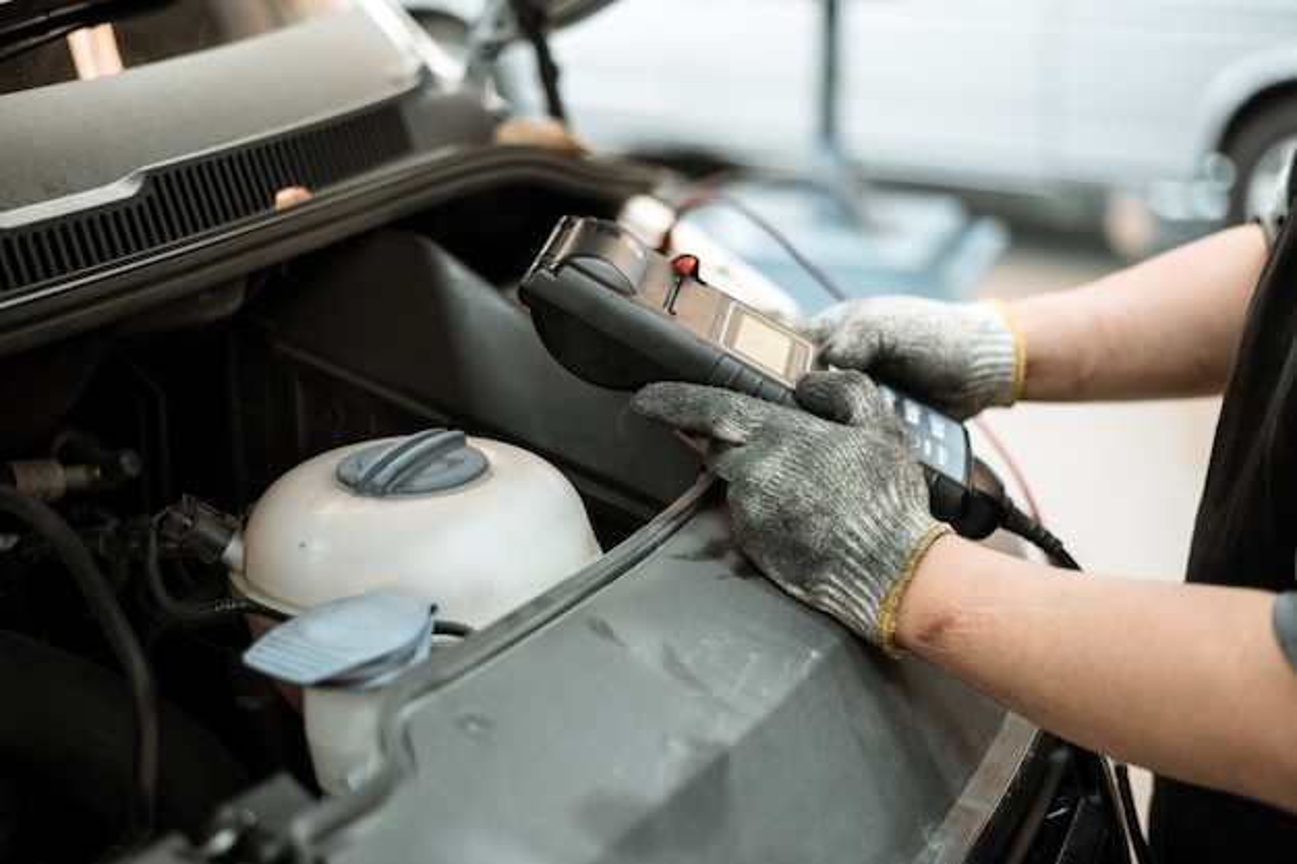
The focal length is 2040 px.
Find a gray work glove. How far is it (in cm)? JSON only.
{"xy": [817, 492], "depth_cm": 92.5}
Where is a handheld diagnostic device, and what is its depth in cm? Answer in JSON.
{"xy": [701, 340], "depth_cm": 97.7}
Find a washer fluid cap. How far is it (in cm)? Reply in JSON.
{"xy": [347, 641], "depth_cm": 81.4}
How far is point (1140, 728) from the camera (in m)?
0.859
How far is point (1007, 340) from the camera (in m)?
1.204
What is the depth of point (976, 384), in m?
1.188
